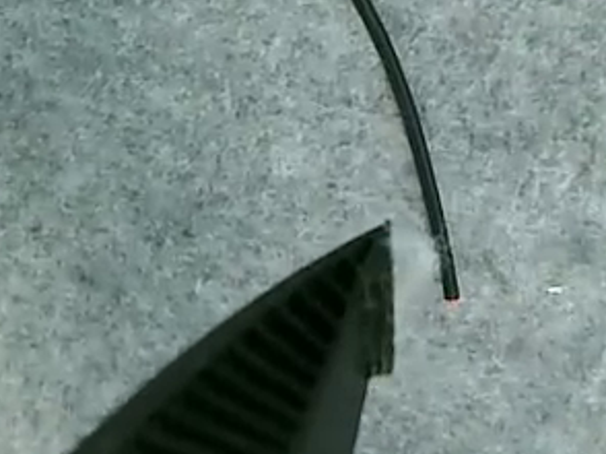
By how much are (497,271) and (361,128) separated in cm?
4.2

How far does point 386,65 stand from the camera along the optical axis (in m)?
0.188

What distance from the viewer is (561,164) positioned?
0.188 m

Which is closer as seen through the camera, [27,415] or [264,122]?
[264,122]

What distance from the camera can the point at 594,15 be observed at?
18.0cm

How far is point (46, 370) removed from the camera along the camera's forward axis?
0.228 meters

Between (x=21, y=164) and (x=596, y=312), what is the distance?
129 millimetres

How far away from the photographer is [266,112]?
20.1 centimetres

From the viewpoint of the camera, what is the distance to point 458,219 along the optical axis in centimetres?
19.6

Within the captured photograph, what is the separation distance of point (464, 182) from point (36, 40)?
98 millimetres

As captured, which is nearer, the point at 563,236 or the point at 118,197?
the point at 563,236

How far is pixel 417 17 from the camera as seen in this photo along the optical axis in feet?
0.618

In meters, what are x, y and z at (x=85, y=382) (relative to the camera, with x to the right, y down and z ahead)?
(-0.048, 0.034, 0.226)

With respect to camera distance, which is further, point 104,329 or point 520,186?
point 104,329

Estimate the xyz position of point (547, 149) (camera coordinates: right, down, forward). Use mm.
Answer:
(50, -16, 188)

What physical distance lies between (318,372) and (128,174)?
116 millimetres

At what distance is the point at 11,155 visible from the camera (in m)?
0.217
